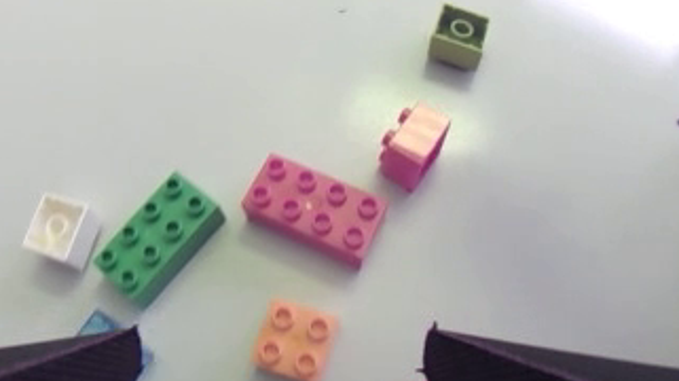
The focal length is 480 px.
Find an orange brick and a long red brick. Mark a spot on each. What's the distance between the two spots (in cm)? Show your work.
Orange brick: pixel (299, 341), depth ≈ 20.1 cm
Long red brick: pixel (316, 208), depth ≈ 22.3 cm
Offset across the image ≈ 5.8 cm
Depth offset = 22.3 − 20.1 = 2.2 cm
Straight-line distance = √(offset across the image² + depth offset²) = √(5.8² + 2.2²) = 6.2 cm
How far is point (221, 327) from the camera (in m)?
0.226
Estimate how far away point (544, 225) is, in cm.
22.5
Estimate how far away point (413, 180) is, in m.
0.228
